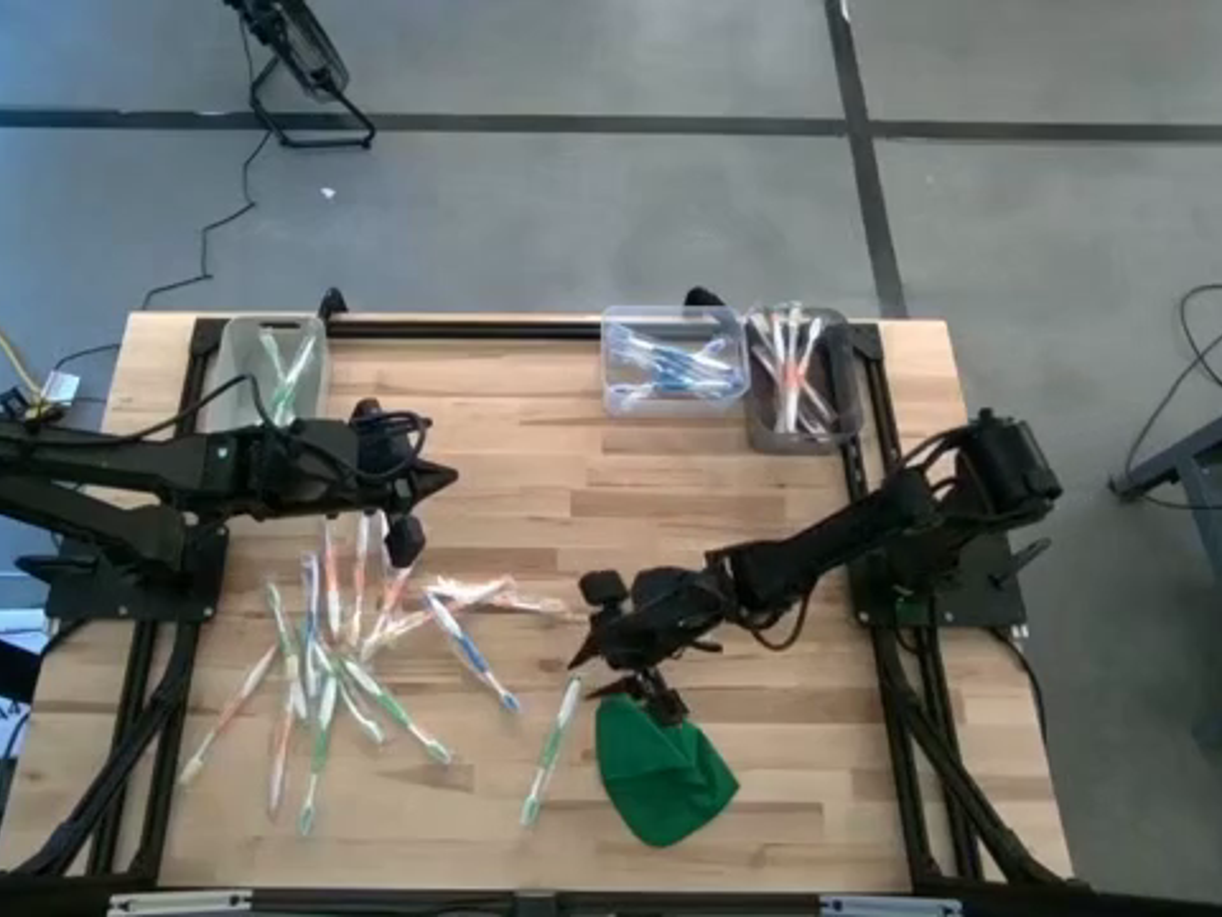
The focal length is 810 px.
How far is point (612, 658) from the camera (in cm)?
83.9
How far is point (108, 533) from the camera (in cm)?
86.2
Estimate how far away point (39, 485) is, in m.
0.80
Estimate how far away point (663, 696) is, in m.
0.86
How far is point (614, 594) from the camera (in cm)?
92.4
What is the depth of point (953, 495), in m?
0.77
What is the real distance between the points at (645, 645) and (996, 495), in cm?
35.7
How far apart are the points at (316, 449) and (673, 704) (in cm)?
46.3
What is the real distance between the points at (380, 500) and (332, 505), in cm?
5.1
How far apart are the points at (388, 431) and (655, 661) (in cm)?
35.8
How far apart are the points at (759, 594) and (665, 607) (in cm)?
10.1
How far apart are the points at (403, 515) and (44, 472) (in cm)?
31.6
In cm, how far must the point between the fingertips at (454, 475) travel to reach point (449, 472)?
1.3
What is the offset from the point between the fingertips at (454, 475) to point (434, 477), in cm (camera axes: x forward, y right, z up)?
-3.0, -1.9, -0.2
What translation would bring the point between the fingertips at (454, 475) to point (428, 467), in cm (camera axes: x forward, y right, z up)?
-2.6, -2.5, 0.9
